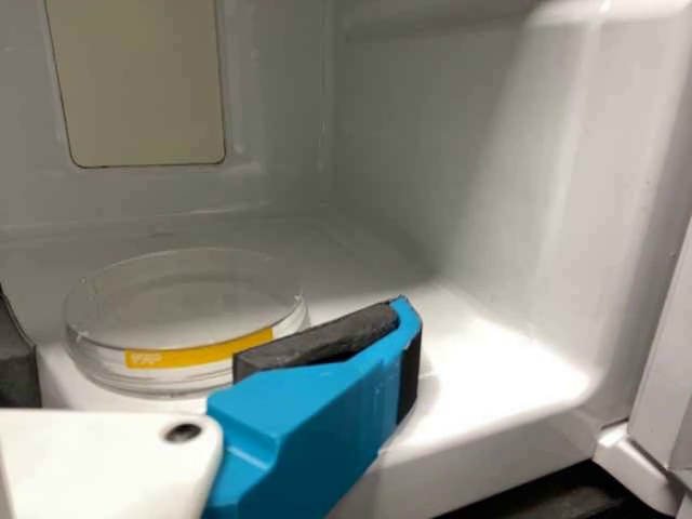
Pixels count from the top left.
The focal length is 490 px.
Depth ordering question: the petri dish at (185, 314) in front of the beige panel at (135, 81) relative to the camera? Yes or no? yes
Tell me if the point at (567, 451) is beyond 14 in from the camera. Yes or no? no
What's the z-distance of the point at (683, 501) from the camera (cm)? 16 cm
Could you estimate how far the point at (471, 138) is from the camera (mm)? 227 mm
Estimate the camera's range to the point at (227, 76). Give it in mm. 346 mm
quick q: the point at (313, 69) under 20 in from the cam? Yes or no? yes
